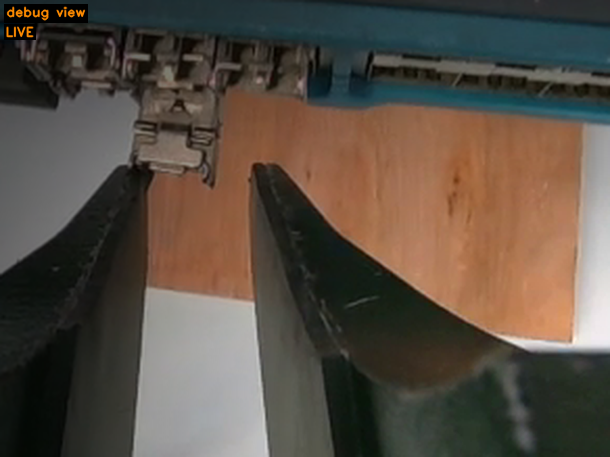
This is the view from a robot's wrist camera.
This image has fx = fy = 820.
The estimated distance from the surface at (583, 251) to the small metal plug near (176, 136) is twelve inches.
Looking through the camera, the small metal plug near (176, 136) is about five inches away.
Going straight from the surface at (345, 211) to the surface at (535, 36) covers twelve inches.
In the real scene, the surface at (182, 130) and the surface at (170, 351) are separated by eleven inches, point to point.
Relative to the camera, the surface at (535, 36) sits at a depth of four inches.
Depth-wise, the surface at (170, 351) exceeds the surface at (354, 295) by thirteen inches.
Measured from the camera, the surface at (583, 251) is sixteen inches away.
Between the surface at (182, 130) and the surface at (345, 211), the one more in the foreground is the surface at (182, 130).
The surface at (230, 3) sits four inches from the camera.
